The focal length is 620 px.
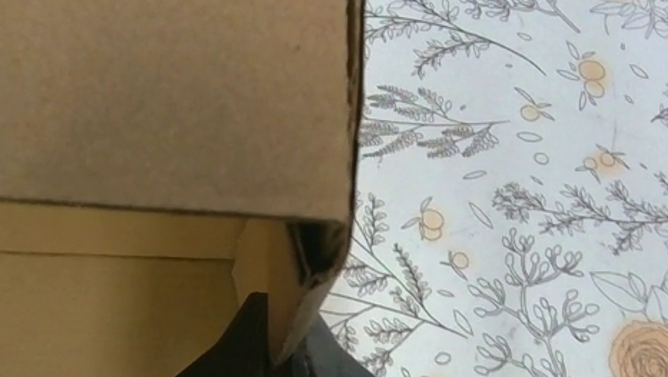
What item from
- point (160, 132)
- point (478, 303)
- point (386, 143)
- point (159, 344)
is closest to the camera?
point (160, 132)

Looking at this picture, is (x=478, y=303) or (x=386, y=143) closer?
(x=478, y=303)

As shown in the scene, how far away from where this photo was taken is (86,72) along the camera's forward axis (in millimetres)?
64

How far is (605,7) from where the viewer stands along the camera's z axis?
0.327m

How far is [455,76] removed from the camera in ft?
0.967

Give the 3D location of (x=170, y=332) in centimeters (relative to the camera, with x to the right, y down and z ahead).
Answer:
(-6.1, 5.4, 22.5)

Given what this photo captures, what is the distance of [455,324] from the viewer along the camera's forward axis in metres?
0.248

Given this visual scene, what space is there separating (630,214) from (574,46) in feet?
0.286

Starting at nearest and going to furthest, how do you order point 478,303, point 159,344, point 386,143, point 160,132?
point 160,132 < point 159,344 < point 478,303 < point 386,143

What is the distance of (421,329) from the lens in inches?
9.65

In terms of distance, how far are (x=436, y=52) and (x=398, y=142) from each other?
52 millimetres

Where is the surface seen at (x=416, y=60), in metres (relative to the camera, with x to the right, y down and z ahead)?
(0.037, -0.058, 0.295)

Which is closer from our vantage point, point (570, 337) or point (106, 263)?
point (106, 263)

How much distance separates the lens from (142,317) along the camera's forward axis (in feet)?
0.736

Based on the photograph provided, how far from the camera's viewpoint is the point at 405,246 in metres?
0.258

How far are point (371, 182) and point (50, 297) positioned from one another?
0.447 ft

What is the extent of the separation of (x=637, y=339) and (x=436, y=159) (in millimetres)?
111

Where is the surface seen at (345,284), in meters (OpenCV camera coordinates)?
(0.004, 0.039, 0.246)

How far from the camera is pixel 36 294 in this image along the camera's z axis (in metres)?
0.220

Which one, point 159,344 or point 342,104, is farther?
point 159,344

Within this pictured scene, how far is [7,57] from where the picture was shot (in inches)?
2.51

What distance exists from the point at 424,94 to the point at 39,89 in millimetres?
238

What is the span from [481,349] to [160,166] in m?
0.210
